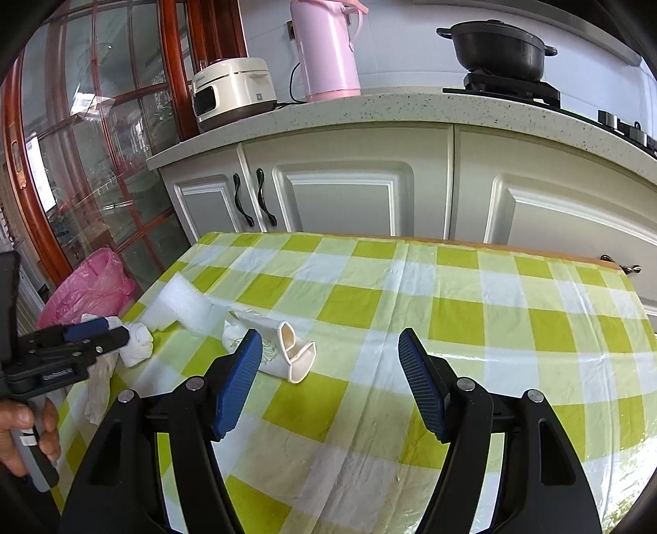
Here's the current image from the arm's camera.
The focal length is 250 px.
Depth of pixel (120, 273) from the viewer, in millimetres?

343 millimetres

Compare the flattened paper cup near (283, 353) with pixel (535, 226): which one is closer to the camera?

the flattened paper cup near (283, 353)

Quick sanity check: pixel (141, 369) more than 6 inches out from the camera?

yep

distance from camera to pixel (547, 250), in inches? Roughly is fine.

12 inches

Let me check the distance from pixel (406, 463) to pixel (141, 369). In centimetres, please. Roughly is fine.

30 centimetres

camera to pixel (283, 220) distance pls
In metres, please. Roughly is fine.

0.51 metres

